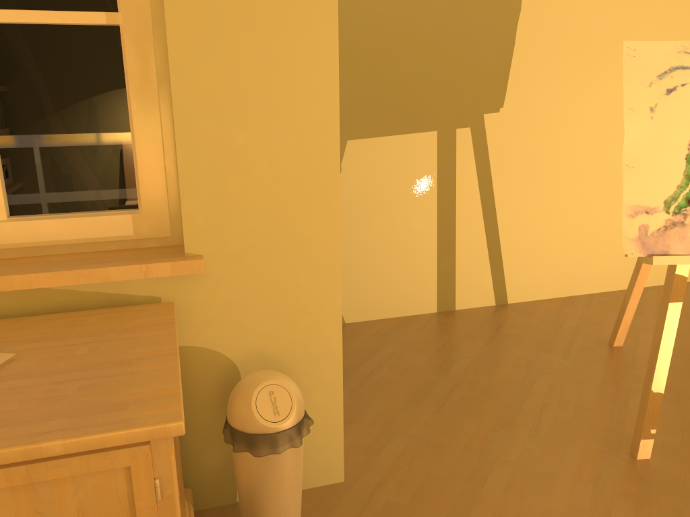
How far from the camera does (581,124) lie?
357 cm

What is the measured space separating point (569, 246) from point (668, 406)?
56.8 inches

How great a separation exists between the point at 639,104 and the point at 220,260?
1.47 metres

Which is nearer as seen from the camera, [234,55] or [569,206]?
[234,55]

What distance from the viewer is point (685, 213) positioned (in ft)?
6.63

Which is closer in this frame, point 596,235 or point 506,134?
point 506,134

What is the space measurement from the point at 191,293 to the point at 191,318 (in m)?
0.08

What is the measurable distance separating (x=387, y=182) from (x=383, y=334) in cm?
84

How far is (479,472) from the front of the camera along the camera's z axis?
82.1 inches

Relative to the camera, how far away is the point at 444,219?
11.4 ft

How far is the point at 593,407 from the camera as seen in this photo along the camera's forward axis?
250 centimetres

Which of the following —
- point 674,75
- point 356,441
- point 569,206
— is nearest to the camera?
point 674,75

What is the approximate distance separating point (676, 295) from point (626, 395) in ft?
2.26

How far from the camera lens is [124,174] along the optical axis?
1.74 metres

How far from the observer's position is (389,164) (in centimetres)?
329

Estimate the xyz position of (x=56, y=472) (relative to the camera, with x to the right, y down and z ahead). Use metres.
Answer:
(-0.50, 0.37, 1.03)

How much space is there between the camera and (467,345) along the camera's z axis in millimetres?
3130

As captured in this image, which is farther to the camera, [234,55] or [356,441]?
[356,441]

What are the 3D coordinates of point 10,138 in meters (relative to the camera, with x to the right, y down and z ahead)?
(-0.91, -0.33, 1.63)

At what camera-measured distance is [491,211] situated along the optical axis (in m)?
3.54

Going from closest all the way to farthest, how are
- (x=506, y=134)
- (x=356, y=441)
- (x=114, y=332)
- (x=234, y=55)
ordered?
(x=114, y=332) → (x=234, y=55) → (x=356, y=441) → (x=506, y=134)

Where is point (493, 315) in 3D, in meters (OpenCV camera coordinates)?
(0.88, 0.34, 3.55)

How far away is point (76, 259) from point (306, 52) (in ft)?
2.83
